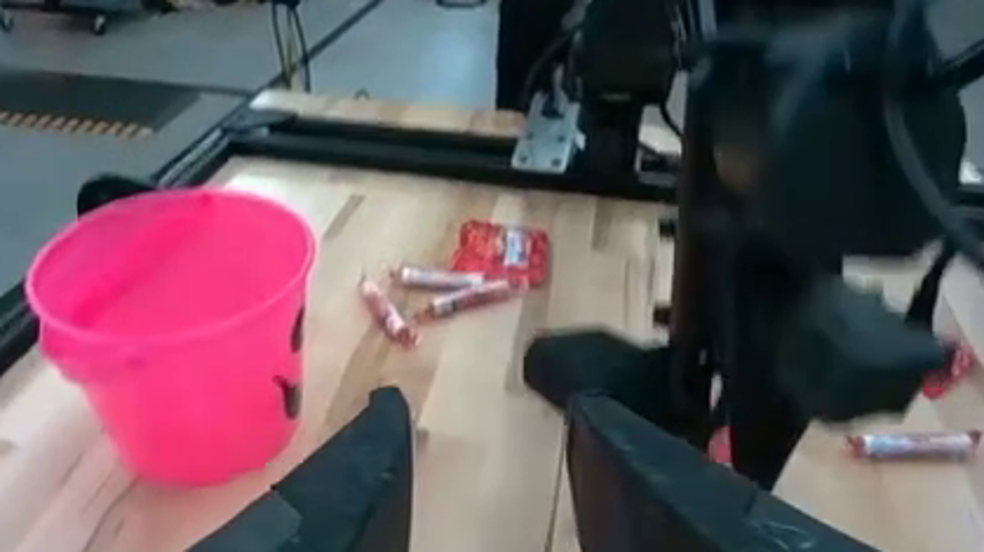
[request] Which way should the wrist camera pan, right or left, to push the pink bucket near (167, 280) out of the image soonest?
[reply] Right.
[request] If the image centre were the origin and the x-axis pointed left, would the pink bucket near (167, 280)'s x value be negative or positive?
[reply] Positive.
